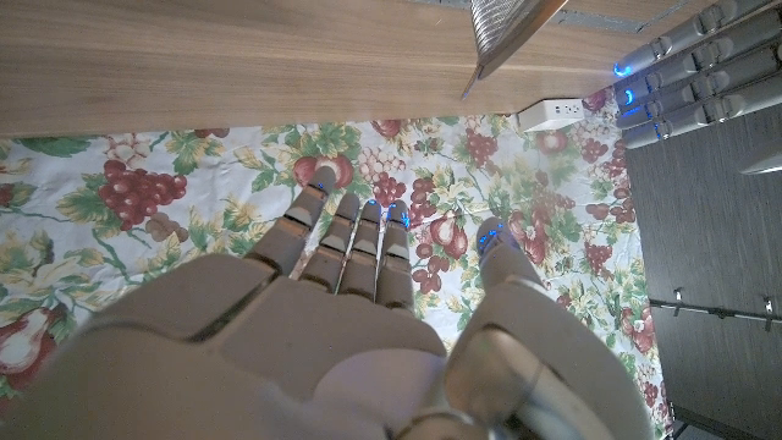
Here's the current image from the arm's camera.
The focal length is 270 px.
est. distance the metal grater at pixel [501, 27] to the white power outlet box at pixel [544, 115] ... 21 inches
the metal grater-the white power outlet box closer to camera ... the metal grater
